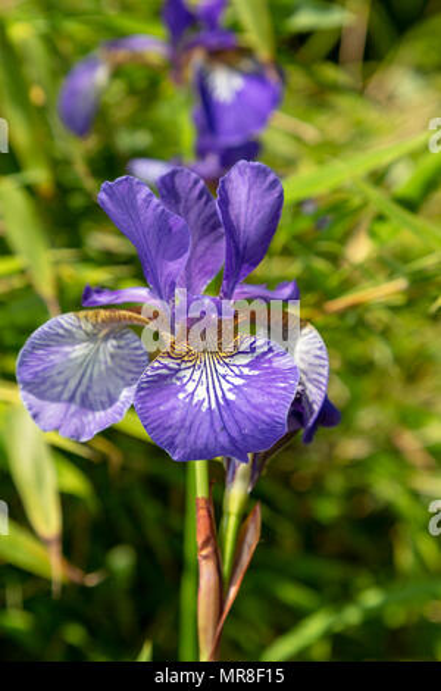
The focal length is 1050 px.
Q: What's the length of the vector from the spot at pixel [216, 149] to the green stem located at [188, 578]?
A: 16.1 cm.
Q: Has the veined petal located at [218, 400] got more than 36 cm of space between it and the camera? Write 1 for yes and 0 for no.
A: 0
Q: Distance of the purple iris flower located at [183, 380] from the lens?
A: 24.0 cm.
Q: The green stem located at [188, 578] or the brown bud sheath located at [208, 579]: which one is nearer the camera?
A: The brown bud sheath.
